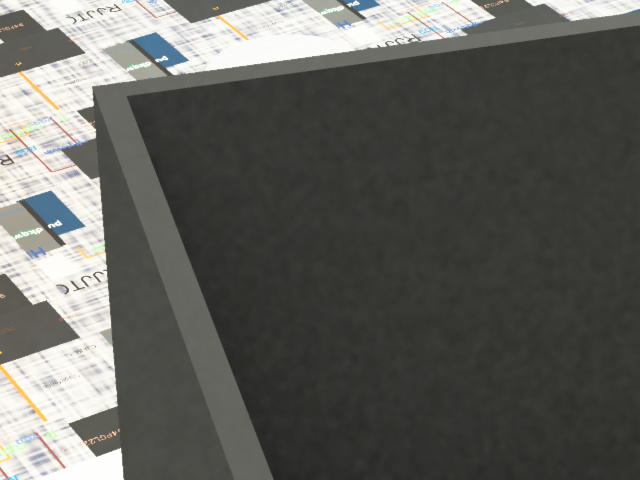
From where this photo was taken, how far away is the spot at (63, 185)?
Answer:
Roughly 226 centimetres.
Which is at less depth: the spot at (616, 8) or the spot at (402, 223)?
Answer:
The spot at (402, 223).
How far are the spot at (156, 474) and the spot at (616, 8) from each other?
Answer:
Roughly 204 centimetres.
